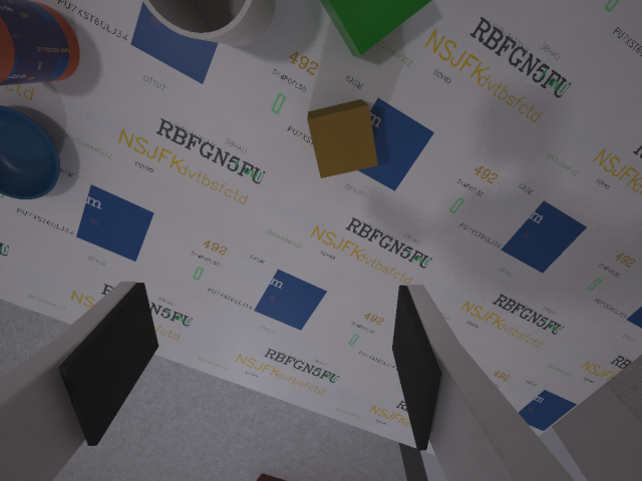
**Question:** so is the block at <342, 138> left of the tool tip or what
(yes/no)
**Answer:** no

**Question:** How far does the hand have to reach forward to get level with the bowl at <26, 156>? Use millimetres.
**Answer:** approx. 255mm

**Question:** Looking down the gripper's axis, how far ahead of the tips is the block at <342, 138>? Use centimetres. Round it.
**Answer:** approx. 22cm

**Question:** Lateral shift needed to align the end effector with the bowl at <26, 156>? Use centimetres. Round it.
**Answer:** left by 27cm

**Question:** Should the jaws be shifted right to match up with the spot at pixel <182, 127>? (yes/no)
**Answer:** no

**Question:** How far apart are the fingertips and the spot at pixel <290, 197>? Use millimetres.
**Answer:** approx. 273mm

